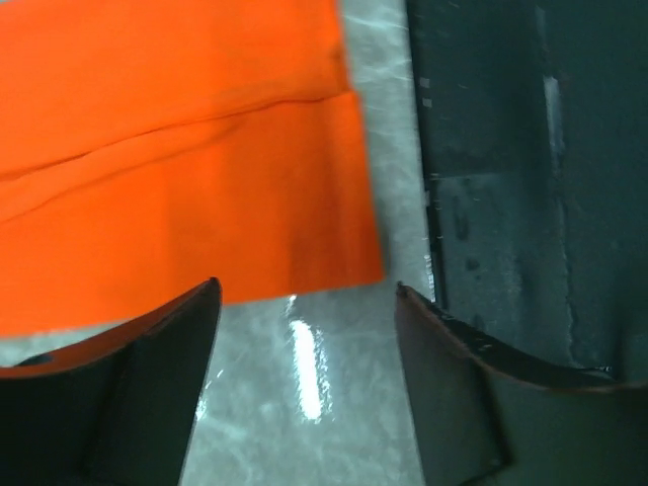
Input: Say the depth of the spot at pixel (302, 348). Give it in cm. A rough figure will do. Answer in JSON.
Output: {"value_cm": 23}
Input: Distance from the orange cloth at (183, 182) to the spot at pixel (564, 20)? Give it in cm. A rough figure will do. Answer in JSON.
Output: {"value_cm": 22}
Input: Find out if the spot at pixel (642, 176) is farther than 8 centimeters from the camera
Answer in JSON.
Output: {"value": true}
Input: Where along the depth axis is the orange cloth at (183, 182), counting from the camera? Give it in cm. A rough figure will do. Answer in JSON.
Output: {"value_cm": 24}
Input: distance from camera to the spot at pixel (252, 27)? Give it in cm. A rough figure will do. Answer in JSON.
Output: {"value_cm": 23}
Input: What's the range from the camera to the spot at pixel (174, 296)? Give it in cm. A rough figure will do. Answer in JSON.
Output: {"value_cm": 24}
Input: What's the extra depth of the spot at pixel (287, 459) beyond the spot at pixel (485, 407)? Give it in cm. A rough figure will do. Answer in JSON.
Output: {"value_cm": 17}
